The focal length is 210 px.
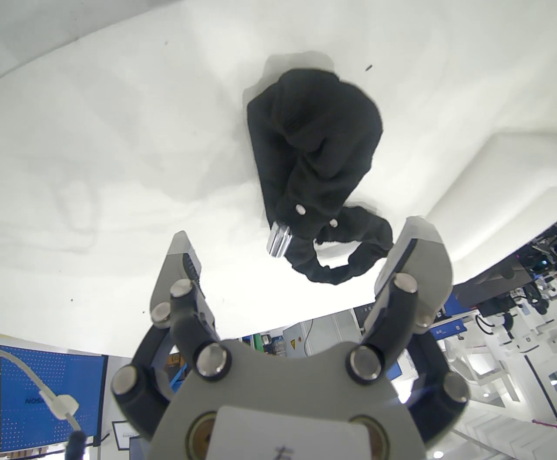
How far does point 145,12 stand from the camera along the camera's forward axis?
67mm

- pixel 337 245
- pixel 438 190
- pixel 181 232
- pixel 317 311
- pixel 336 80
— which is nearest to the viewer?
pixel 336 80

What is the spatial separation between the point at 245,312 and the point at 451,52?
412 millimetres

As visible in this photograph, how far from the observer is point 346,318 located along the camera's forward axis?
3313mm

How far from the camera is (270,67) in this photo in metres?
0.09

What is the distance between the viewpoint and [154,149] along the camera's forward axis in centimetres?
10.8

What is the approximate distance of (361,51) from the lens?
8.9 centimetres

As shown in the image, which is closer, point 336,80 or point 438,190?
point 336,80

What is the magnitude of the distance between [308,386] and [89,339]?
49.0 centimetres

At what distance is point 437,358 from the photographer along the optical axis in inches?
2.76

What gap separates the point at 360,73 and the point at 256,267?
7.84 inches

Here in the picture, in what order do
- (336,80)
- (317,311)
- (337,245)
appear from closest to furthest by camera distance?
(336,80), (337,245), (317,311)

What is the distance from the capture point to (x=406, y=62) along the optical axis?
96 mm

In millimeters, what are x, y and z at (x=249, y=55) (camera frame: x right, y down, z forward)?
(-13, -71, 83)

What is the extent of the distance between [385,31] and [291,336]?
4.13 metres

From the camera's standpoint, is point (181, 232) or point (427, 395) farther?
point (181, 232)

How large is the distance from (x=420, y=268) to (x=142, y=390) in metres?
0.11

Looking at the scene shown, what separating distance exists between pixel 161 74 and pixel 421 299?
137 mm

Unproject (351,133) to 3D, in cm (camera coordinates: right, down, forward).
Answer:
(3.1, -3.9, 8.9)

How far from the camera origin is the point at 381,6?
0.08 metres

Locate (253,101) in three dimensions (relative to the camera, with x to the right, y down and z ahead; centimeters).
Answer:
(-1.3, -5.7, 9.5)

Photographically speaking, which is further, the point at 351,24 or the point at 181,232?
the point at 181,232

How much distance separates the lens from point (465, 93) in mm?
113
